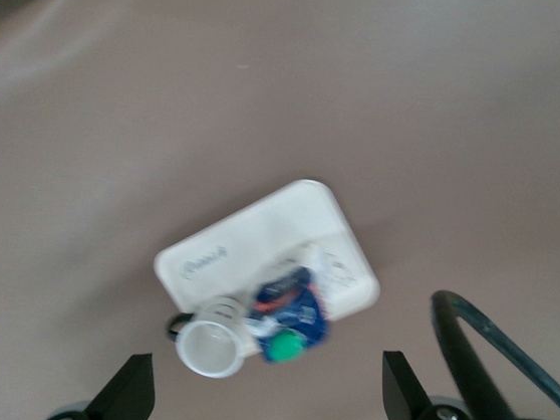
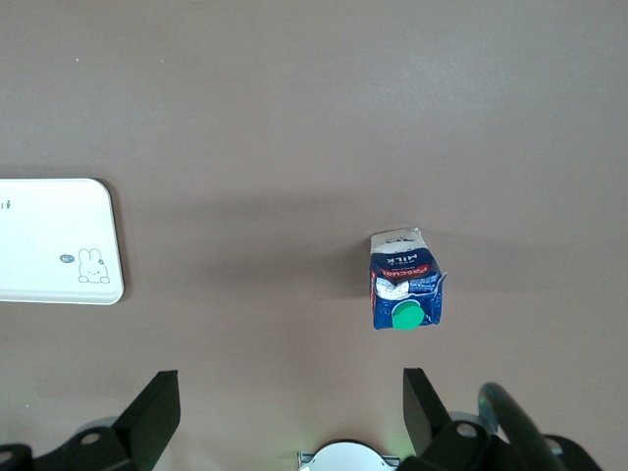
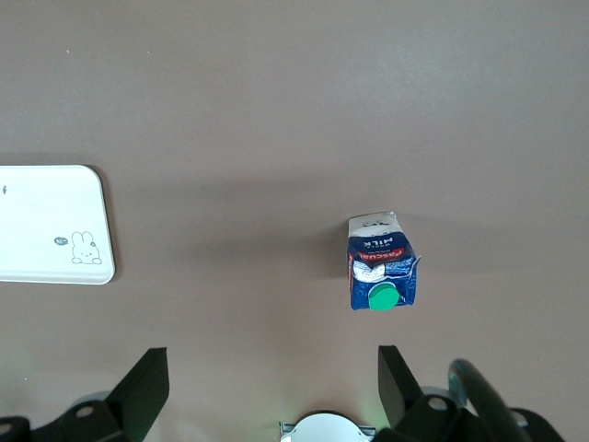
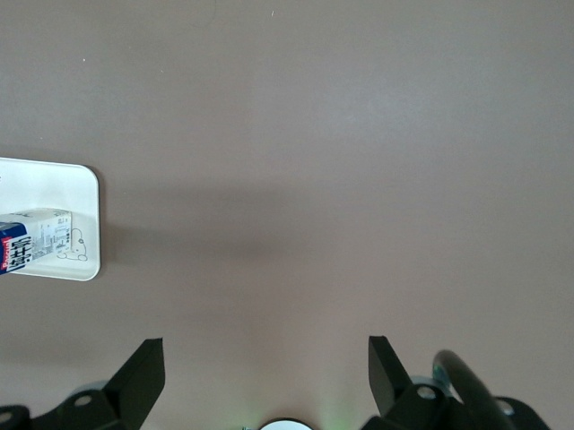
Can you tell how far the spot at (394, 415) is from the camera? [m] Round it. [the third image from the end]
Somewhere near 0.66 meters.
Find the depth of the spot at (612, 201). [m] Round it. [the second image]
Approximately 0.53 meters.
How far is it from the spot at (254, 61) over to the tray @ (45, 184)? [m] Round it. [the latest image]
0.44 meters
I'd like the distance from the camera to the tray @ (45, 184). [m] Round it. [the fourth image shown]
About 0.63 meters.
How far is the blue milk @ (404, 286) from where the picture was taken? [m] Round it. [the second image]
About 0.39 meters from the camera.
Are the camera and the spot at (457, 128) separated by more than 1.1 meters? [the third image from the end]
no
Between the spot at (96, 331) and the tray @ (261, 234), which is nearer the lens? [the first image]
The tray @ (261, 234) is the nearer one.
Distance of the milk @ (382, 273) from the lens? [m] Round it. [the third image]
Around 0.38 meters.
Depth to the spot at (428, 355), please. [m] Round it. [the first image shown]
Roughly 0.62 meters from the viewpoint.
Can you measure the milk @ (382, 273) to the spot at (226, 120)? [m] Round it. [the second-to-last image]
roughly 0.34 meters
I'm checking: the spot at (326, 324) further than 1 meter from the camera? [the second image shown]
no
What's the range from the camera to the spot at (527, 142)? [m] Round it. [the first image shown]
It's roughly 0.52 meters from the lens.
